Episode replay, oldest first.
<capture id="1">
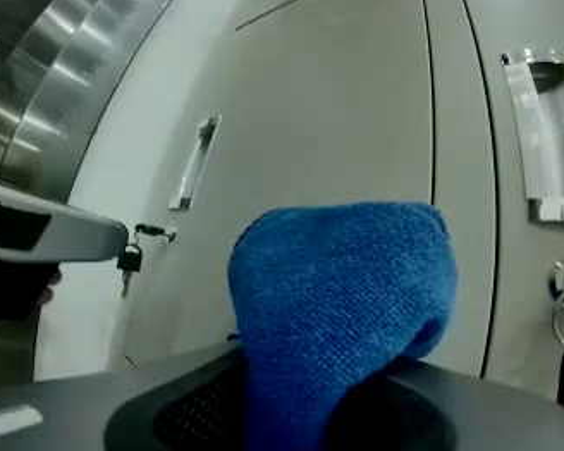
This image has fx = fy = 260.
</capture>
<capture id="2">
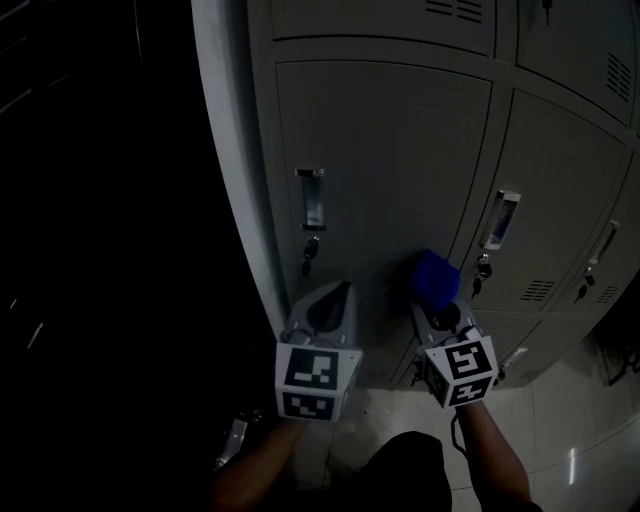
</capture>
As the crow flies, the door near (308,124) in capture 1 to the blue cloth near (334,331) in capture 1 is 15.3 centimeters.
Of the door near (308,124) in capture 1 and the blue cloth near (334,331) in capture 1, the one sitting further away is the door.
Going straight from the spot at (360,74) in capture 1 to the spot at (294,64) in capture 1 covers 7.7 centimeters.
